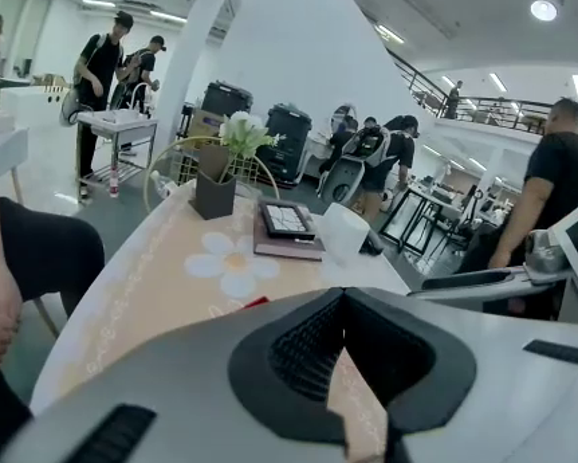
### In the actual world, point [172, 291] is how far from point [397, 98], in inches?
Roughly 162.3 inches.

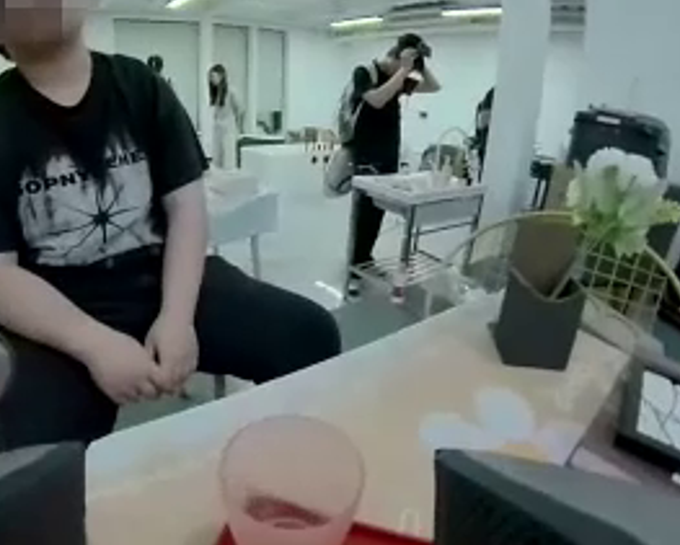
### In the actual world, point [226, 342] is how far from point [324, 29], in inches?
Roughly 190.4 inches.

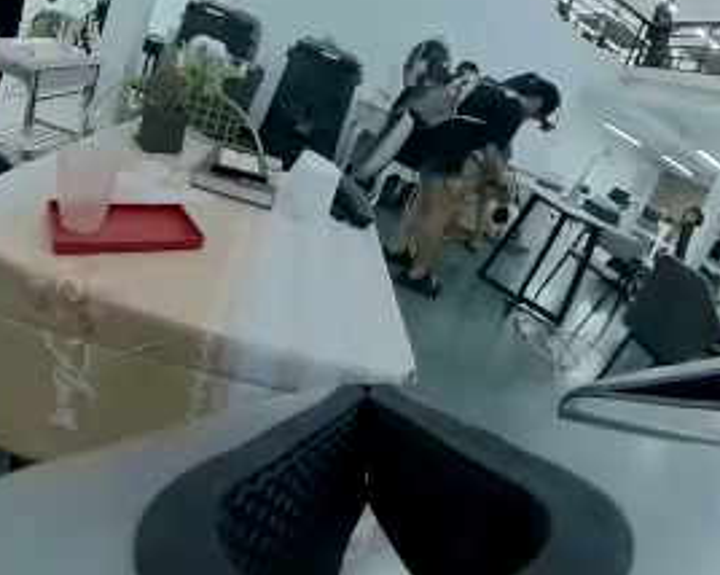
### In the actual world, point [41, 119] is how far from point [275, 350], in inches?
Roughly 109.5 inches.

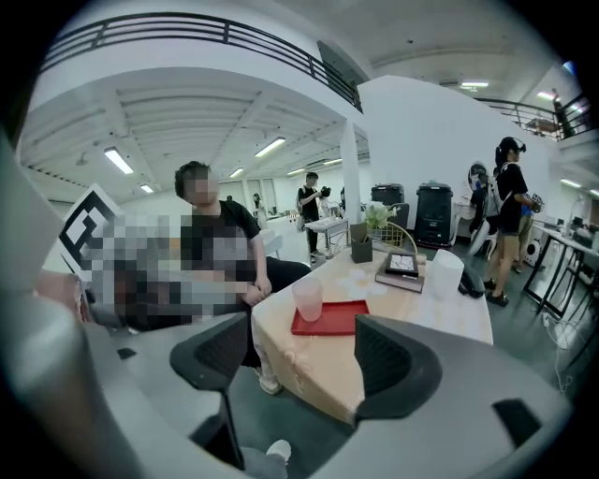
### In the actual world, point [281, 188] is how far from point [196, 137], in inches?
Roughly 125.5 inches.

